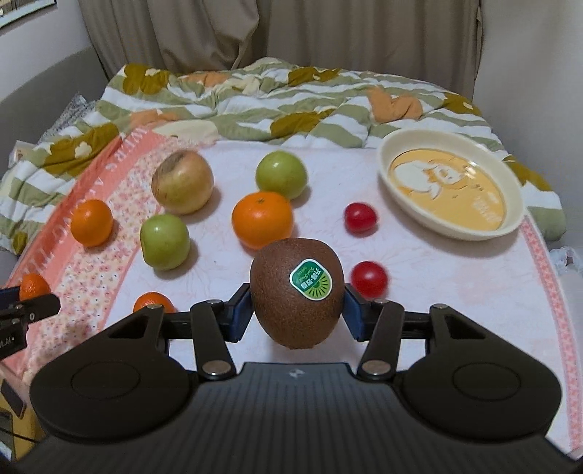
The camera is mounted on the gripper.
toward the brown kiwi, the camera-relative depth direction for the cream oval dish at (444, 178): closer
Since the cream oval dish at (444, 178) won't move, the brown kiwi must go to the right in the image to meet it.
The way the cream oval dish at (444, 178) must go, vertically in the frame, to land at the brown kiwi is down.
